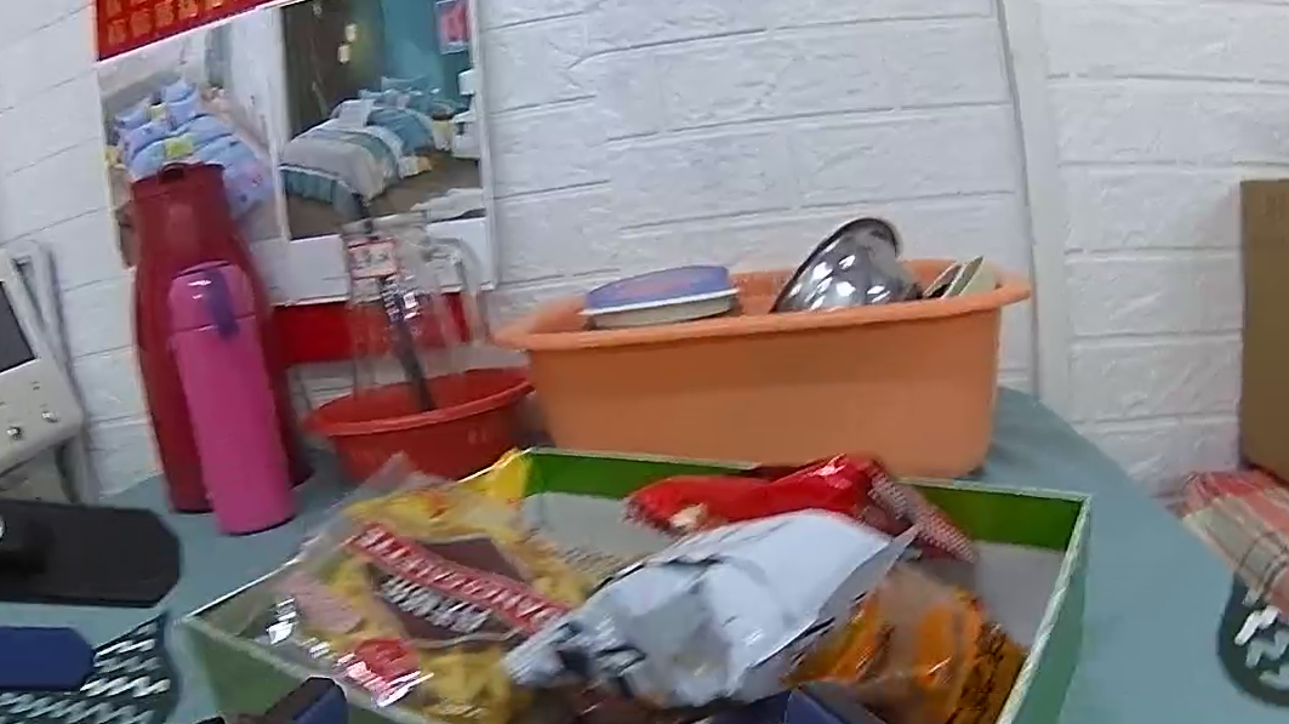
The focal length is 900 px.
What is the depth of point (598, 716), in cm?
23.3
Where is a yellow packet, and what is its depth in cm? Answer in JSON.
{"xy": [445, 579], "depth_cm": 28.1}
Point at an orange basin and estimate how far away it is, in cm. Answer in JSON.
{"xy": [760, 377], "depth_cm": 47.9}
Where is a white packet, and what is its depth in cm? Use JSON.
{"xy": [722, 616], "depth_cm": 20.0}
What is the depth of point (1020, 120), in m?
0.63
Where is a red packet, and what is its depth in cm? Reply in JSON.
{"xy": [783, 488], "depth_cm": 29.2}
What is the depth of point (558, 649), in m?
0.24
